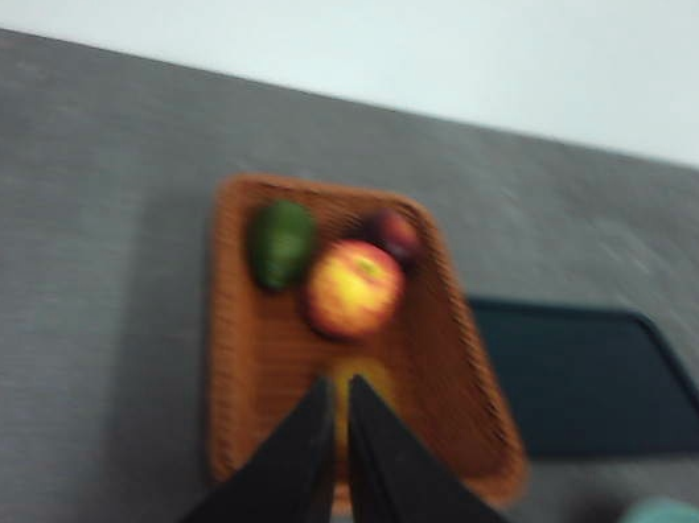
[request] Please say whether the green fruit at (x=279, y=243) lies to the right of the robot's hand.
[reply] no
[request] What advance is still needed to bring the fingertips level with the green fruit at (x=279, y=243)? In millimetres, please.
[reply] 329
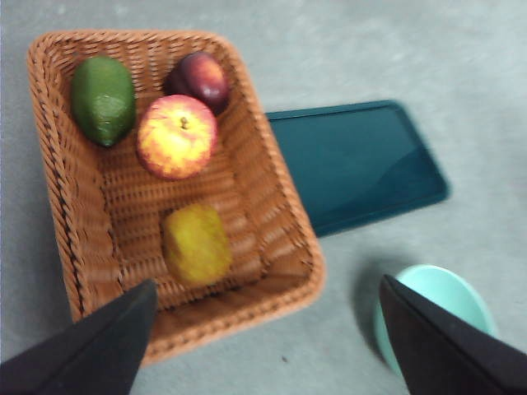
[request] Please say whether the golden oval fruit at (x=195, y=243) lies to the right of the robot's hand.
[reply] no
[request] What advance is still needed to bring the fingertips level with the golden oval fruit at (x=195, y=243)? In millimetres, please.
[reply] 163
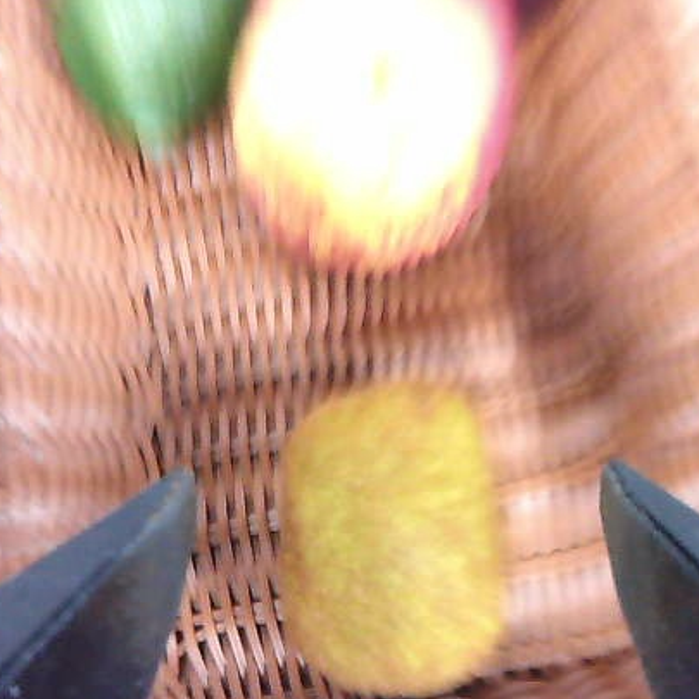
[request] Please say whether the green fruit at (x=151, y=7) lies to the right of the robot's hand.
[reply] no
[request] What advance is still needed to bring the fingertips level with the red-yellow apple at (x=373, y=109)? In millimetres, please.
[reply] 84
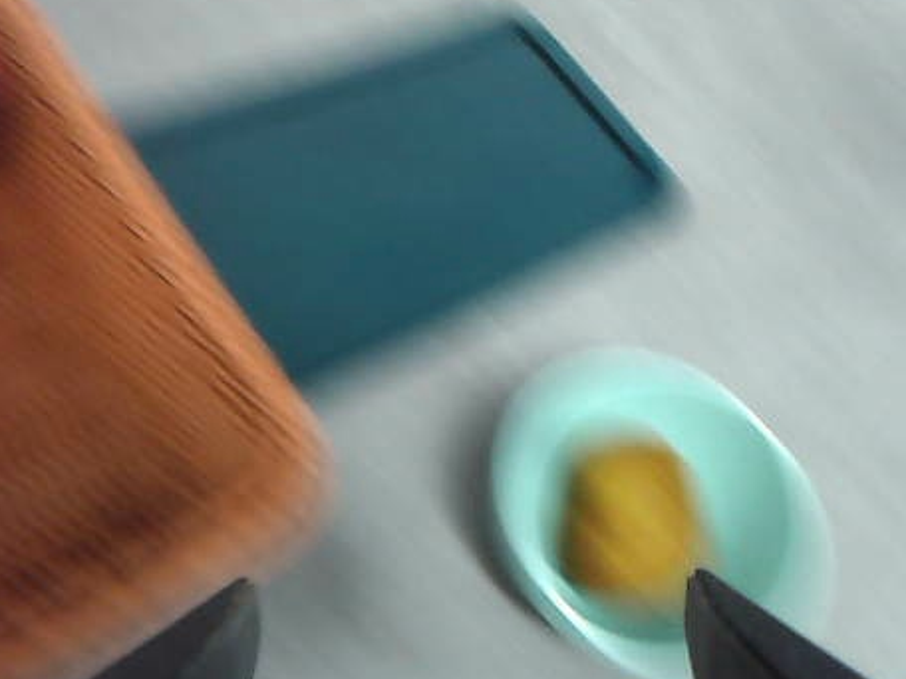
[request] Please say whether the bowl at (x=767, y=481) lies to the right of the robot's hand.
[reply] yes
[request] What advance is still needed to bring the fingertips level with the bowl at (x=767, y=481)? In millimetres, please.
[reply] 214
